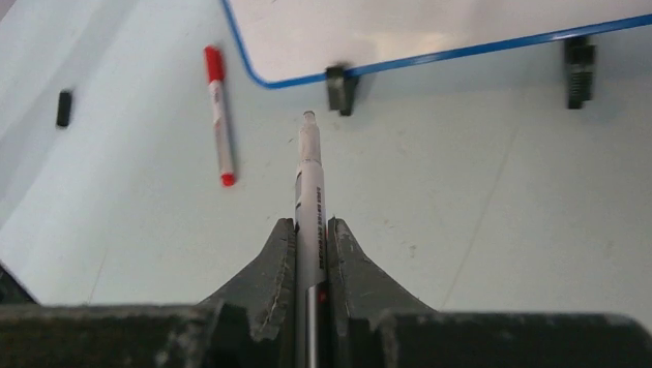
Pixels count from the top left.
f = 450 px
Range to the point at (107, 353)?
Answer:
1.3in.
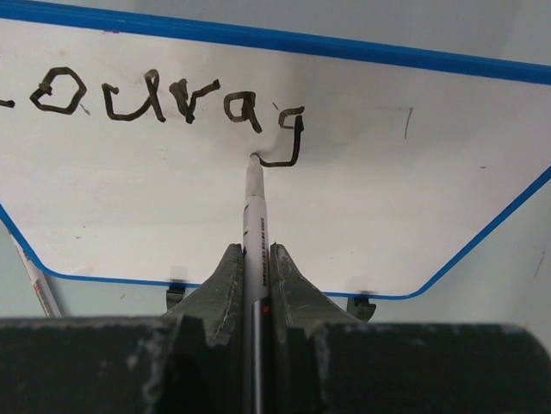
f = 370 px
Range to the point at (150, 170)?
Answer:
7.2in.
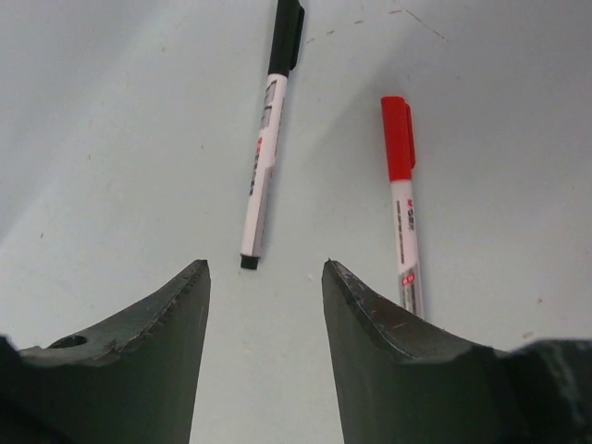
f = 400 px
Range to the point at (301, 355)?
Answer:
8.1in.
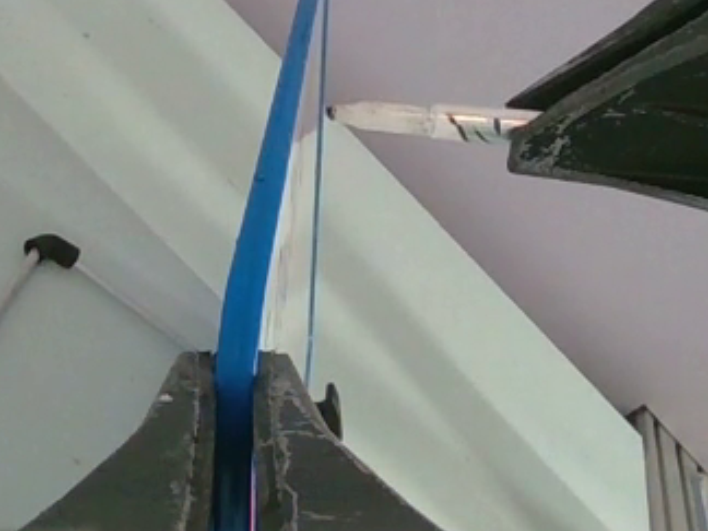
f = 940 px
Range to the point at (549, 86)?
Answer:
10.9in.
